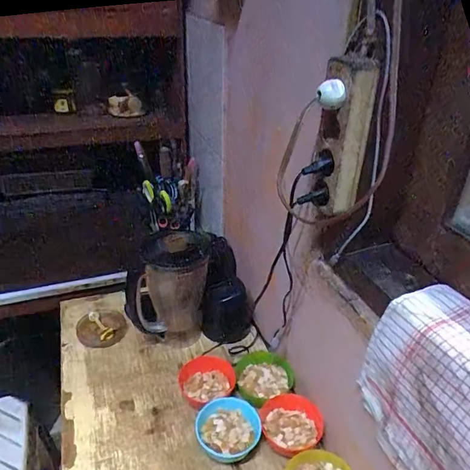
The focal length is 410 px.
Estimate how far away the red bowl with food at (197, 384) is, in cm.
83.6
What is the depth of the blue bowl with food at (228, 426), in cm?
75.5
